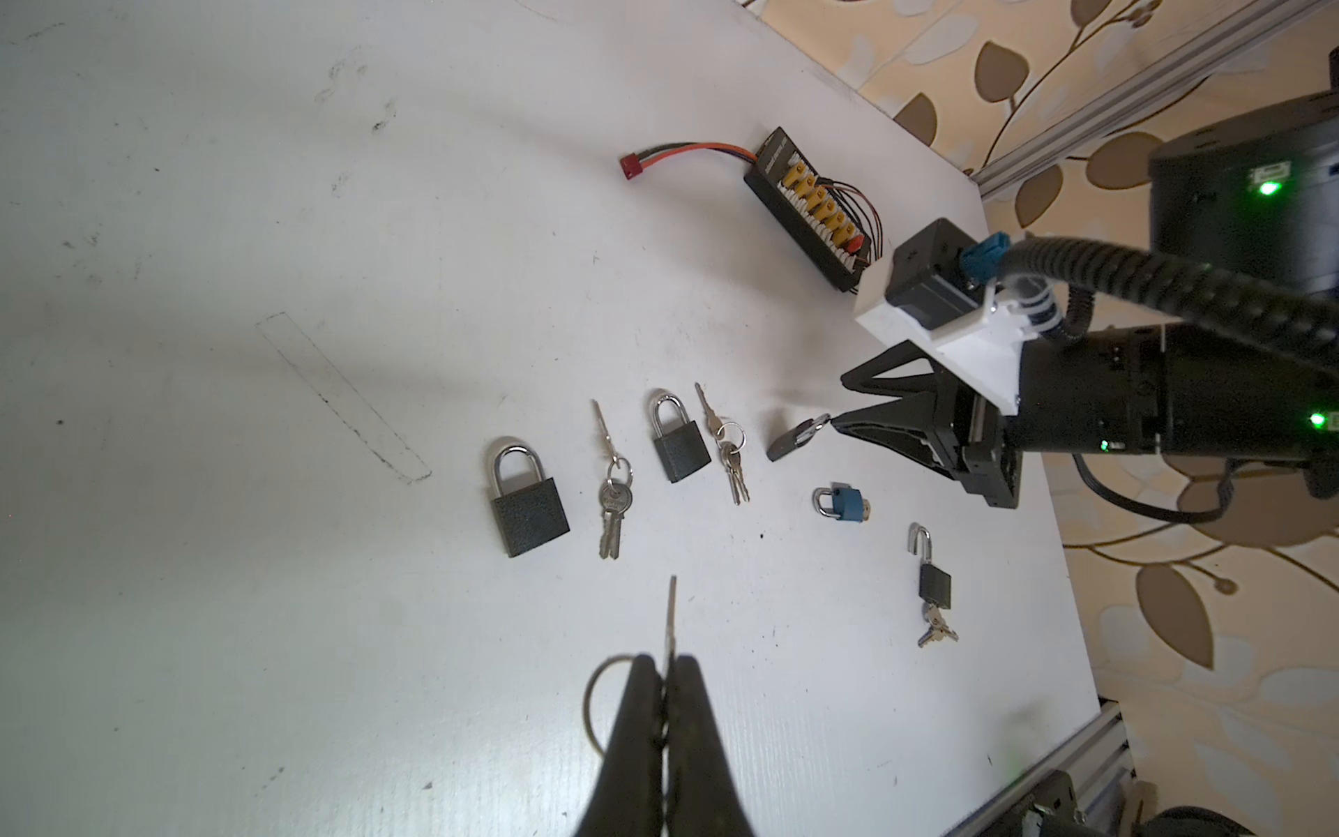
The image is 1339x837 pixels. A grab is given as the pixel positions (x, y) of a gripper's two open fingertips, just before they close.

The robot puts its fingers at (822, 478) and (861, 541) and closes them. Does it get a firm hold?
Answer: Yes

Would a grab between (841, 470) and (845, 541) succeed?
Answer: Yes

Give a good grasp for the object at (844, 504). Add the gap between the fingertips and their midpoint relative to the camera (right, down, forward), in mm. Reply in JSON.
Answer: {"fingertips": [[839, 475], [843, 534]], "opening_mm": 45, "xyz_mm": [140, 65, 378]}

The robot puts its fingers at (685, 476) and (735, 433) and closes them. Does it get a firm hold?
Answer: No

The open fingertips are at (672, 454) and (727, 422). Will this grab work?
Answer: No

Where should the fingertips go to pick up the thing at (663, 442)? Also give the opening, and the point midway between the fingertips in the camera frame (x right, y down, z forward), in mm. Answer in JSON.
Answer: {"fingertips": [[645, 469], [704, 430]], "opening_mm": 55, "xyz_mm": [6, 18, 301]}

